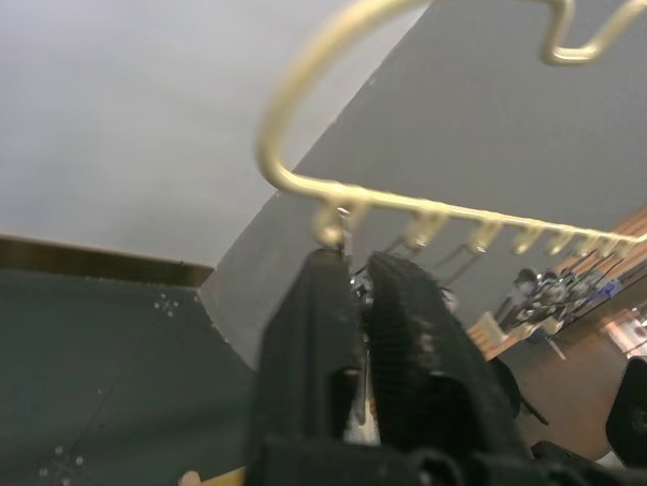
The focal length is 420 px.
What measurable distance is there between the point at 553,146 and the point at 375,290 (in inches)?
32.36

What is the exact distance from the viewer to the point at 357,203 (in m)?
0.106

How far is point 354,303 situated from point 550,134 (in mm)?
838

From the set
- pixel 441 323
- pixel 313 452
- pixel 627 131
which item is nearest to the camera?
pixel 313 452

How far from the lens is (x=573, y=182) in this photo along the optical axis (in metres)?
0.761

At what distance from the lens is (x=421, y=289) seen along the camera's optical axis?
0.080 metres

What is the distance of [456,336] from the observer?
0.072 meters

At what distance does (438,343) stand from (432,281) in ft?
0.056

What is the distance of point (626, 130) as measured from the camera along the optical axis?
0.710 metres

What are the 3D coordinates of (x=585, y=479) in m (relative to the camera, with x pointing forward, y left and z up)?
(0.053, -0.033, -0.030)

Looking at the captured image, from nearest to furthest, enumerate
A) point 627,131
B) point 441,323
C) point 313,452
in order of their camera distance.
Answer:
1. point 313,452
2. point 441,323
3. point 627,131

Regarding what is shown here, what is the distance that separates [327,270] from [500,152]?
832 millimetres

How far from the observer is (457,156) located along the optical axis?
33.92 inches

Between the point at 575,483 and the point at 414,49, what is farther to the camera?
the point at 414,49

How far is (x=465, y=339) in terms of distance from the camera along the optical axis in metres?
0.074

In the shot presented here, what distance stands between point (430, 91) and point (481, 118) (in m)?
0.125

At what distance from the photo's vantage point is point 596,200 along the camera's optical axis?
0.747 m

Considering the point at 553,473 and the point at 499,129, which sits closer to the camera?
the point at 553,473

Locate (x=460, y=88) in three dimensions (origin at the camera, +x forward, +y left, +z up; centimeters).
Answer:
(84.8, -27.8, 31.4)

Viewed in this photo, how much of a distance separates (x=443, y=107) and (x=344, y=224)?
847mm

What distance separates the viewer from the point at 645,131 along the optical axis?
0.697 metres

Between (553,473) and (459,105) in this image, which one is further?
(459,105)

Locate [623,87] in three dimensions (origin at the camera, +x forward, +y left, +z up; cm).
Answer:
(70.2, -51.0, 26.4)
